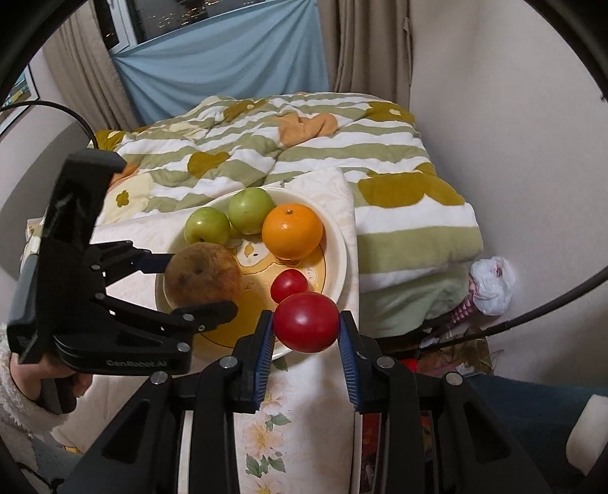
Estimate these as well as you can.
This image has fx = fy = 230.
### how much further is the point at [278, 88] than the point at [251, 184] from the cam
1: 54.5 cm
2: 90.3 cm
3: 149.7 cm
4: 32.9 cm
1

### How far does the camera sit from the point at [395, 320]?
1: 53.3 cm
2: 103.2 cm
1

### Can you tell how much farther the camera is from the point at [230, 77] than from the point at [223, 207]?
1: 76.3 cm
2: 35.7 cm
1

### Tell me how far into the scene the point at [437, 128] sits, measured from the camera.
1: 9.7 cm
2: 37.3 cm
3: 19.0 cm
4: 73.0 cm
4

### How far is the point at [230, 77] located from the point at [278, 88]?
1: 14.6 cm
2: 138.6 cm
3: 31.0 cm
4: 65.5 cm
3

